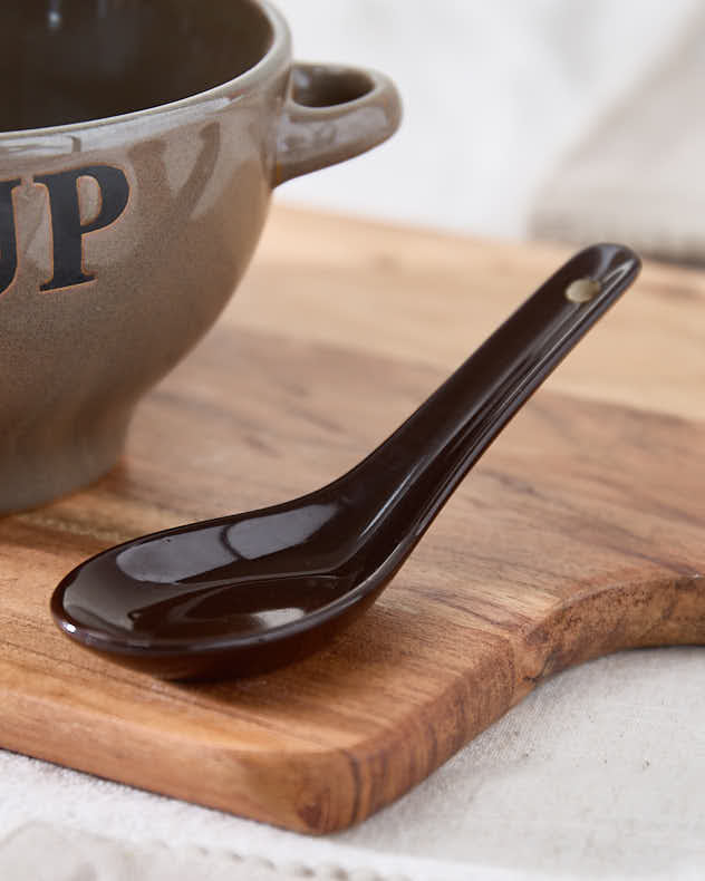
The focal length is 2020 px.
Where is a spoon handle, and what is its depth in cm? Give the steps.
Position in the image: (484, 394)
Edge pixels: (364, 530), (623, 249)
Size in the image = √((623 − 364)² + (530 − 249)²) = 382 px
Physical size ≈ 8.0 cm
Distance = focal length × physical size ÷ size in the image = 2020 × 8.0 ÷ 382 = 42.3 cm
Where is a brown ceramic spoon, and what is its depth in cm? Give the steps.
Position in the image: (332, 525)
Edge pixels: (123, 664), (636, 271)
Size in the image = √((636 − 123)² + (664 − 271)²) = 646 px
Physical size ≈ 12.8 cm
Distance = focal length × physical size ÷ size in the image = 2020 × 12.8 ÷ 646 = 40.0 cm
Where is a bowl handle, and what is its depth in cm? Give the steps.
Position in the image: (332, 117)
Edge pixels: (277, 153), (390, 80)
Size in the image = √((390 − 277)² + (153 − 80)²) = 135 px
Physical size ≈ 2.9 cm
Distance = focal length × physical size ÷ size in the image = 2020 × 2.9 ÷ 135 = 43.4 cm
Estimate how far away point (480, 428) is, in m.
0.416
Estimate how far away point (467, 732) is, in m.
0.388
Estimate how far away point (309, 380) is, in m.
0.506
